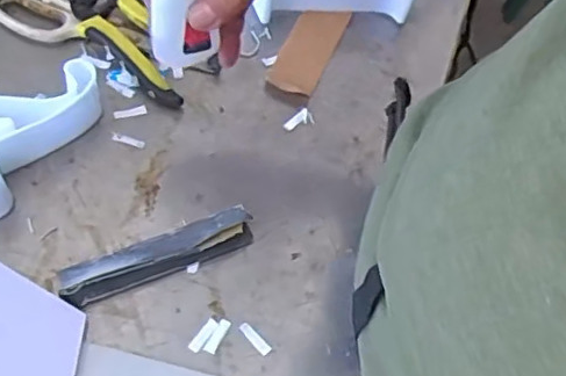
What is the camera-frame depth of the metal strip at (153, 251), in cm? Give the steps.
Edge pixels: (56, 290), (252, 218)
Real span across the view ~ 14.2 cm
Span in the image = sqrt((252 - 56)**2 + (290 - 218)**2) = 209 px
Focal length ~ 690 px
Depth = focal length * real span / span in the image = 690 * 14.2 / 209 = 46.9 cm
